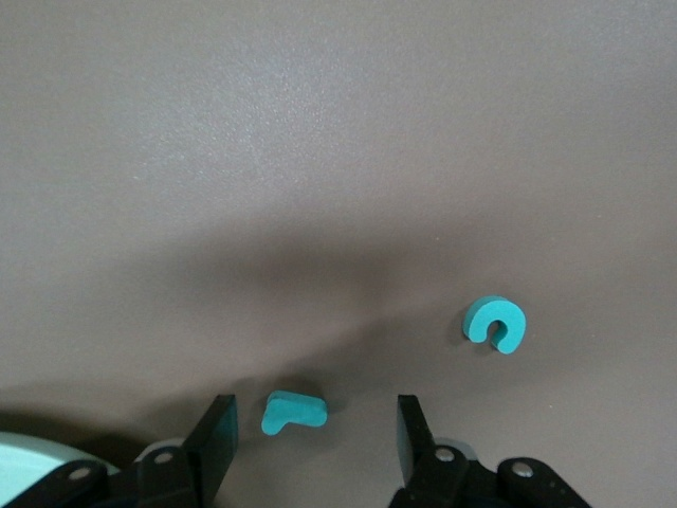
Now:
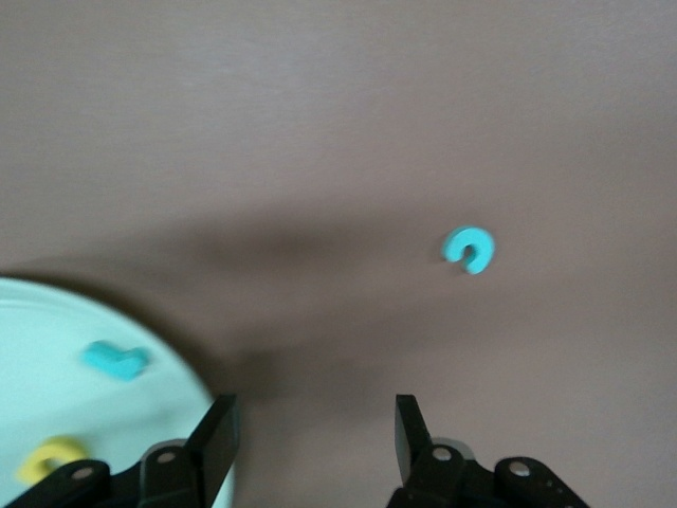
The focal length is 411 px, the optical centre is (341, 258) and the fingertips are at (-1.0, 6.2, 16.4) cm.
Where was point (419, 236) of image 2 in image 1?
[436, 311]
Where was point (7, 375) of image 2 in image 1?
out of view
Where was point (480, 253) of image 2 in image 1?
[509, 331]
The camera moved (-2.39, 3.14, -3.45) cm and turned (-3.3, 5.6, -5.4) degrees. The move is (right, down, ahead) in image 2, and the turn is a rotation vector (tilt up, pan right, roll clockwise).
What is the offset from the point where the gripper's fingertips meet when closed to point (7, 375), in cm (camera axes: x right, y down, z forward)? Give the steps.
Match in image 1: out of view, so can't triangulate
Estimated depth ≈ 18.8 cm
Right of the camera = (x - centre x) * depth / focal length = (7 - 341) * 18.8 / 411 = -15.3 cm
Down from the camera = (y - centre y) * depth / focal length = (375 - 258) * 18.8 / 411 = 5.4 cm
Offset = (right, down, depth) - fingertips = (-15.3, 5.4, 18.8) - (-1.0, 6.2, 16.4) = (-14.3, -0.8, 2.4) cm
Would closing now pinch that exact spot? no
